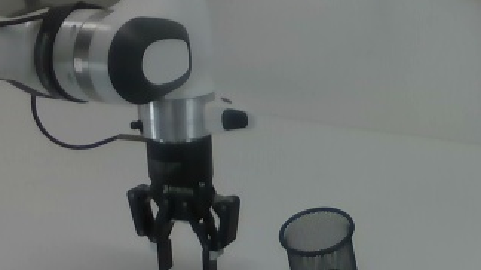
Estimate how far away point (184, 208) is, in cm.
104.9
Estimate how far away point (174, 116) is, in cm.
99.6
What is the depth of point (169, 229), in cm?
110.0
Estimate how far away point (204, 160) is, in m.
1.037
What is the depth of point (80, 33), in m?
0.905
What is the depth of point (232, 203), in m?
1.046
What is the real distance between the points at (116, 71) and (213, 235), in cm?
26.4
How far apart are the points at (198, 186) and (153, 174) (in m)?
0.052
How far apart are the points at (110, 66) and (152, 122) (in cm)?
12.4
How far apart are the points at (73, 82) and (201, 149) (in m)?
0.170
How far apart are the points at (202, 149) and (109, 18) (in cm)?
19.2
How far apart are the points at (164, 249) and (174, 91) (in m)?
0.216
